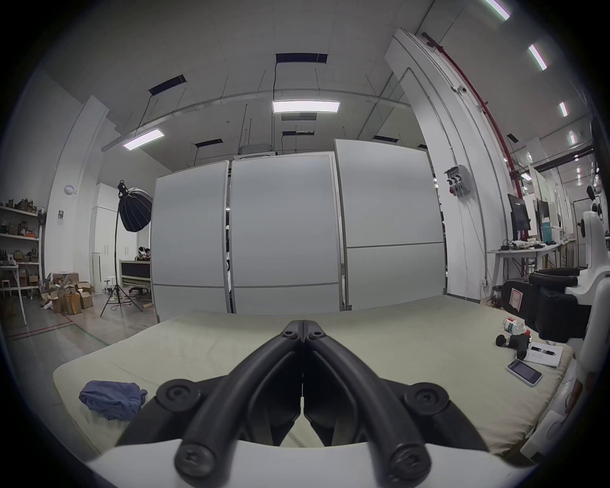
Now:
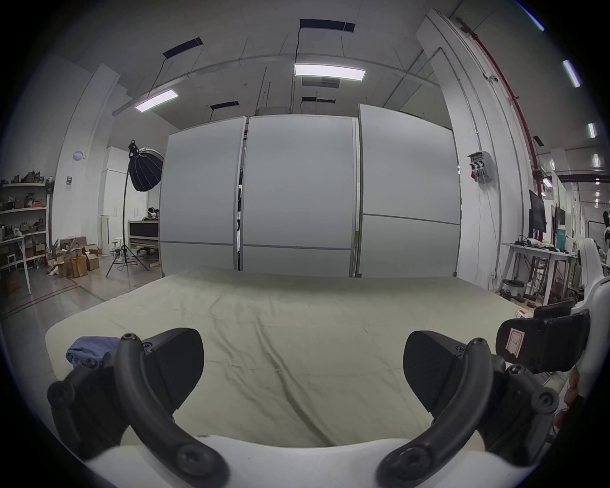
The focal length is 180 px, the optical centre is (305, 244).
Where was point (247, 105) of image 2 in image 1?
[230, 142]
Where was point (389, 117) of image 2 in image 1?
[365, 149]
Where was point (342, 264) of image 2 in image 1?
[332, 298]
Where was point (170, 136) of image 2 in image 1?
[158, 179]
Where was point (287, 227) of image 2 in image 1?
[275, 267]
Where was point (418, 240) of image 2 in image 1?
[404, 264]
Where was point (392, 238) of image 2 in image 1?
[378, 266]
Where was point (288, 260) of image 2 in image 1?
[279, 298]
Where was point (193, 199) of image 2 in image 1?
[183, 243]
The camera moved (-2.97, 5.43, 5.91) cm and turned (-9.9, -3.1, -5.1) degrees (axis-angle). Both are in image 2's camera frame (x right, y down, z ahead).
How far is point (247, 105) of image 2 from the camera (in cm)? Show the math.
Match in image 1: (230, 142)
Lens distortion: too large to triangulate
Estimated depth ≈ 549.5 cm
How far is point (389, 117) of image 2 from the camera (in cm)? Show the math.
Match in image 1: (365, 149)
Lens distortion: too large to triangulate
Estimated depth ≈ 135.3 cm
